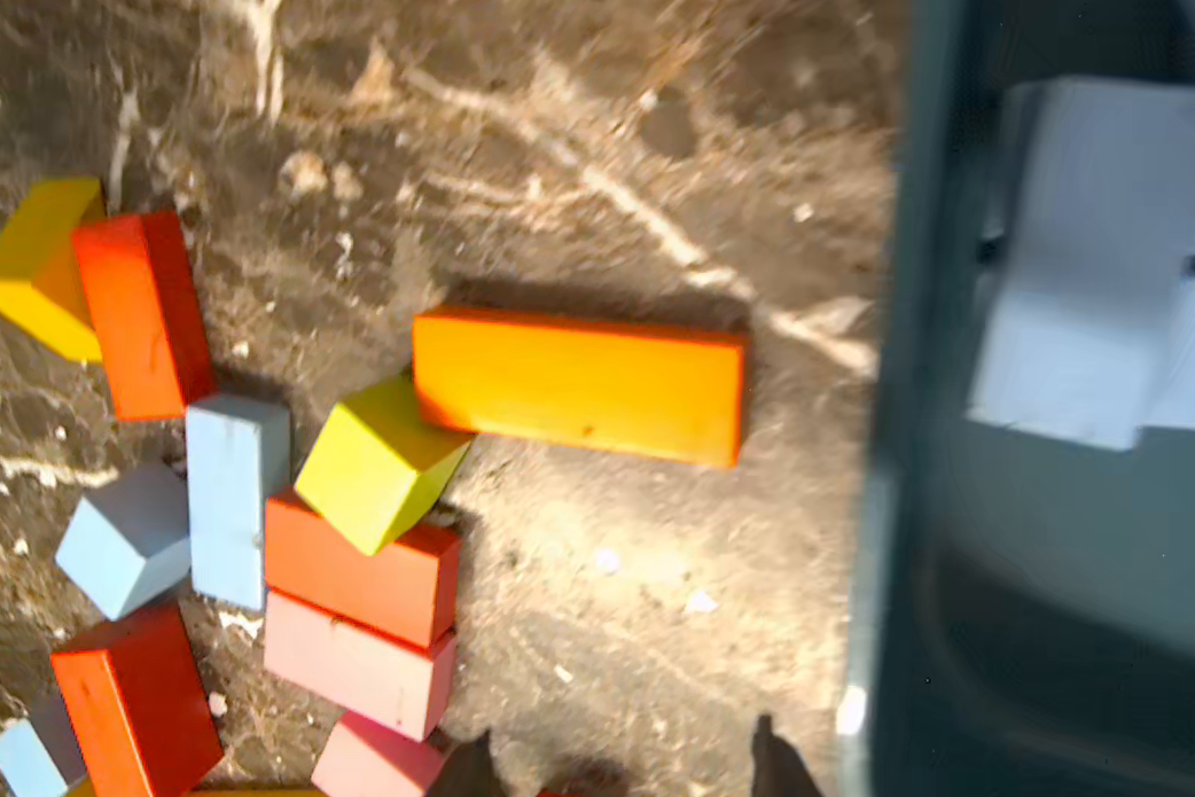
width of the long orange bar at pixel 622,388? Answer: Approximately 31 millimeters.
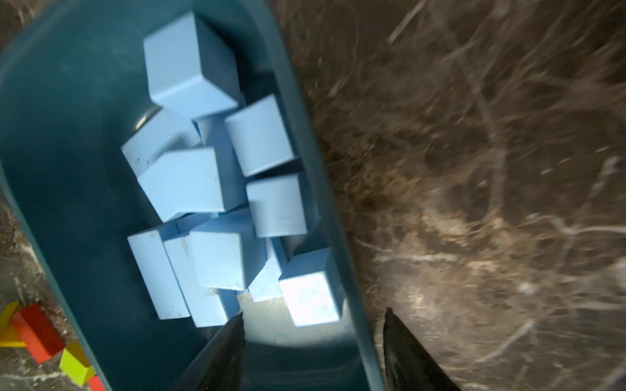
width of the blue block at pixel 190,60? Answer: Approximately 41 millimeters.
